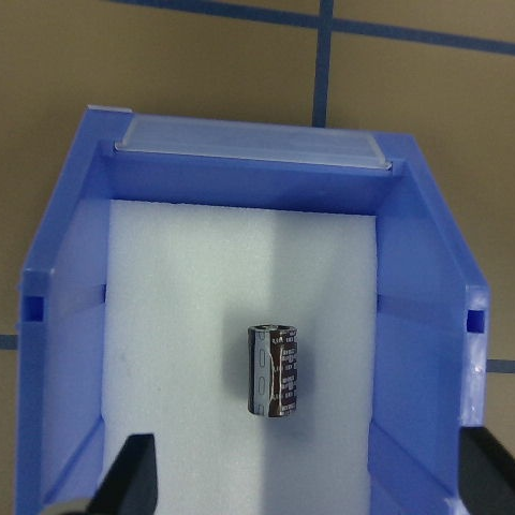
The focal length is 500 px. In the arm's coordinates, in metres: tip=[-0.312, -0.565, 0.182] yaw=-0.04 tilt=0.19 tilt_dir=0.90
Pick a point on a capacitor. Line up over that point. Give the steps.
Capacitor: pixel (271, 343)
Going straight down, the gripper lands at: (260, 369)
Offset right in the picture ≈ 0.007 m
Offset up in the picture ≈ 0.015 m
Picture right, in the arm's axes = (cos(yaw), sin(yaw)) = (cos(-0.04), sin(-0.04)) = (0.999, -0.040)
Picture up, in the arm's axes = (-sin(yaw), cos(yaw)) = (0.040, 0.999)
Move = offset right · picture right + offset up · picture up = 0.007 · (0.999, -0.040) + 0.015 · (0.040, 0.999) = (0.008, 0.015) m
New position = tip + move = (-0.312, -0.565) + (0.008, 0.015) = (-0.304, -0.550) m
Length of the move = √(0.008² + 0.015²) = 0.017 m
Lined up already (within 0.02 m)? 0.017 < 0.02, so yes
